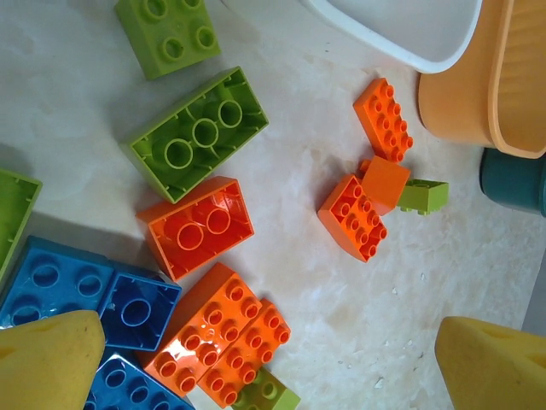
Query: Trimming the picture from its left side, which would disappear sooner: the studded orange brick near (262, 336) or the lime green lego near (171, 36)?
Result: the lime green lego
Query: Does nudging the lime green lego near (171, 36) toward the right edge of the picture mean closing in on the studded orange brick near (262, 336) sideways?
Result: yes
